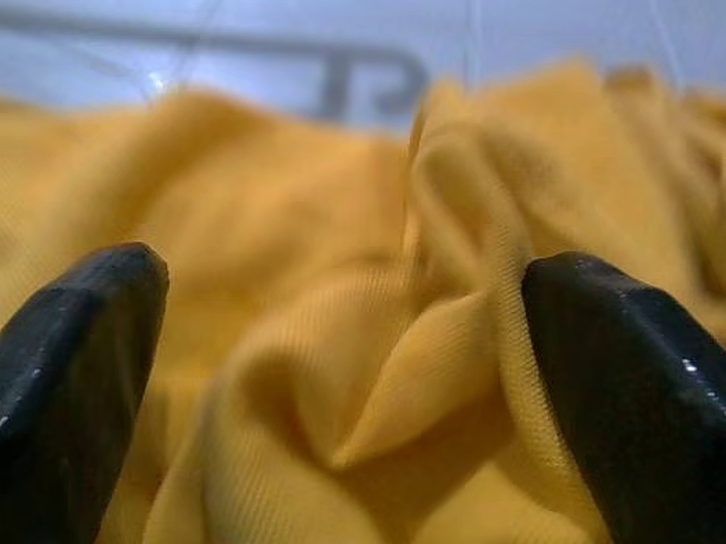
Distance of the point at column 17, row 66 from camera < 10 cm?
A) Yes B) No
B
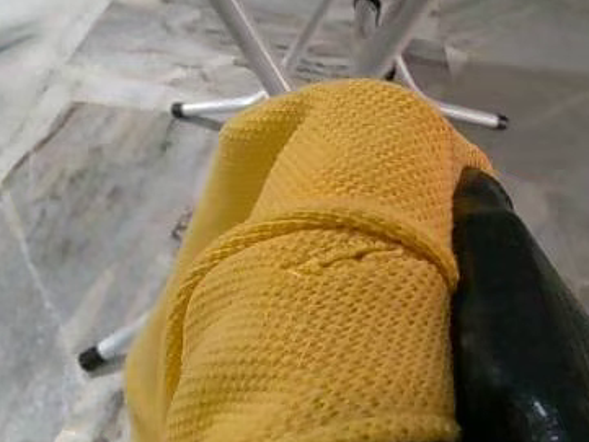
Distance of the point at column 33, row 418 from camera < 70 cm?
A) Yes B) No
B
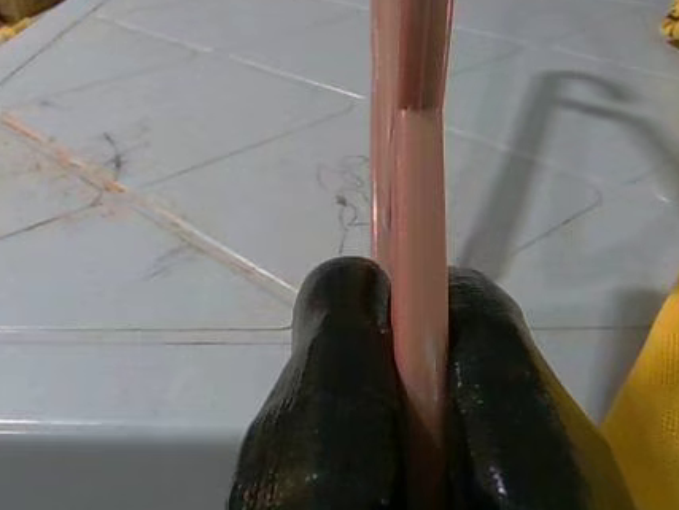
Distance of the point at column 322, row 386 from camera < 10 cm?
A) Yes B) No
A
